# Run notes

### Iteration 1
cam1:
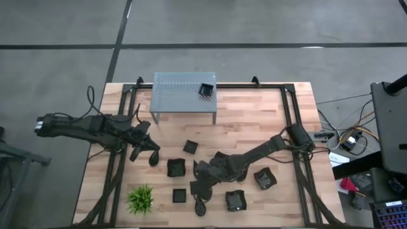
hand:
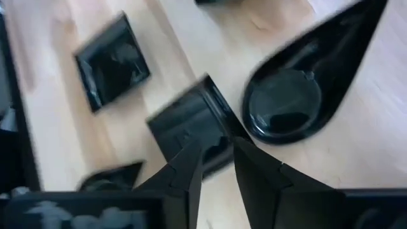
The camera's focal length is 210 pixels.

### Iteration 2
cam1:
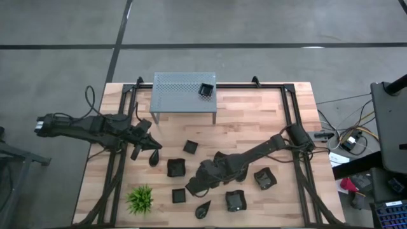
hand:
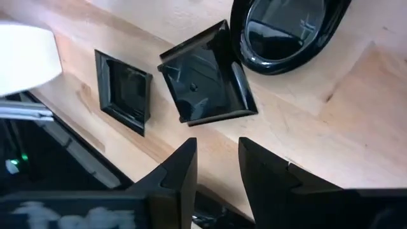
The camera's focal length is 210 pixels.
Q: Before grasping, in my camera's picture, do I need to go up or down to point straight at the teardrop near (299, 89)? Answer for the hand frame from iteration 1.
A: Up
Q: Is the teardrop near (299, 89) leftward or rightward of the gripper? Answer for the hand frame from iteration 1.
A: Right
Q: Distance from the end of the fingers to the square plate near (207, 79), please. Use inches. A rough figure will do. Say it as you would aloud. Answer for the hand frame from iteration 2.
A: Two inches
